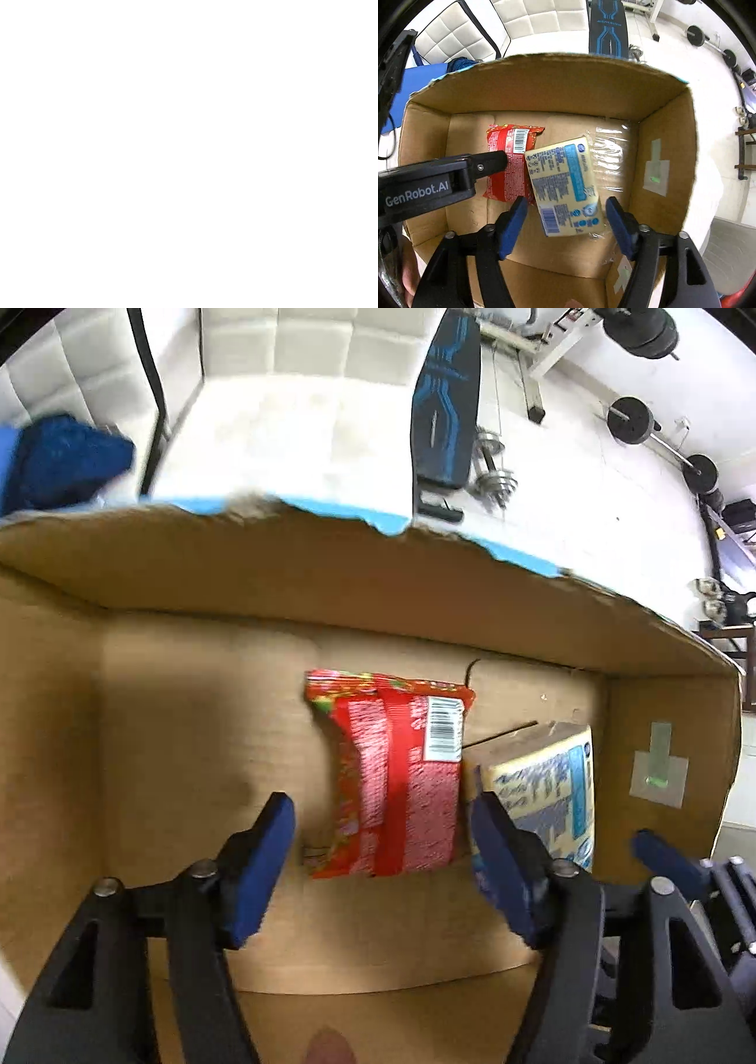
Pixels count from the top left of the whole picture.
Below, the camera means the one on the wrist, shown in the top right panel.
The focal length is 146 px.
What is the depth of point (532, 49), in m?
0.47
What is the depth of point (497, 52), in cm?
50.2
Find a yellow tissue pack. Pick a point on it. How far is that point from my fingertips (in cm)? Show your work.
Where the fingertips would meet: pixel (570, 198), depth: about 12.9 cm
Yellow tissue pack: pixel (567, 185), depth: about 13.6 cm
Forward = object depth - fingertip depth = 13.6 - 12.9 = 0.7 cm
Right of the fingertips: about -0.3 cm
Down from the fingertips: about -1.2 cm
Total distance = sqrt(forward^2 + right^2 + down^2) = sqrt(0.7^2 + (-0.3)^2 + (-1.2)^2) = 1.4 cm
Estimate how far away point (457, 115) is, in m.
0.18
